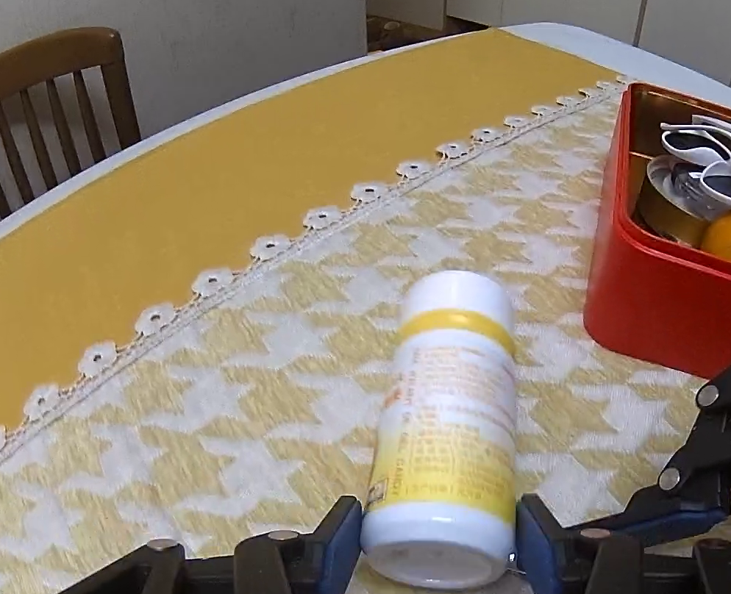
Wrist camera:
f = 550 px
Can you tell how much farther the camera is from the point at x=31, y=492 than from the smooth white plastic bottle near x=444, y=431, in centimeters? 4.5 centimetres
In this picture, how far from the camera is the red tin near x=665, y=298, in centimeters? 19.4 centimetres
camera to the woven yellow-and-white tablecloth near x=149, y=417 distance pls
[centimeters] 21.5 centimetres
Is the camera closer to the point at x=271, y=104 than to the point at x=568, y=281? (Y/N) N
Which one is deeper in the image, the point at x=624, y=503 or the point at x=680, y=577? the point at x=624, y=503
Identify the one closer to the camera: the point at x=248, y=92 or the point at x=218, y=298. the point at x=218, y=298
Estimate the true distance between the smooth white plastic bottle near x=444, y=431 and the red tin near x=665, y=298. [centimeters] 11.4 centimetres
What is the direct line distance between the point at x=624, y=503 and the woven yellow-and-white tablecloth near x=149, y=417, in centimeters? 19.1 centimetres
